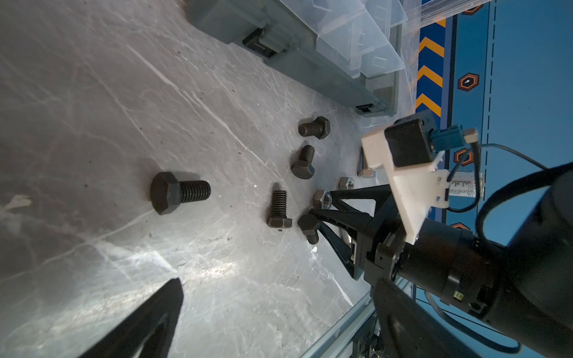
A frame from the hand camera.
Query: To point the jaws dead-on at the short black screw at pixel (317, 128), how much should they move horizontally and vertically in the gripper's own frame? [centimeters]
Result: The alignment correction needed for the short black screw at pixel (317, 128) in the gripper's own frame is 4.5 cm right and 3.1 cm up.
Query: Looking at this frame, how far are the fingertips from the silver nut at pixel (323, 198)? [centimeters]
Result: Measured from the fingertips, the silver nut at pixel (323, 198) is 16.7 cm away.
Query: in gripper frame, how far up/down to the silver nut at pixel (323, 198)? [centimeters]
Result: The gripper's vertical error to the silver nut at pixel (323, 198), expressed in its own frame, is 4.8 cm down.
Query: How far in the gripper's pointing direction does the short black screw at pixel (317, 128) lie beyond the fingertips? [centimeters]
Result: Moving straight along its axis, the tool tip reaches the level of the short black screw at pixel (317, 128) after 16.1 cm.
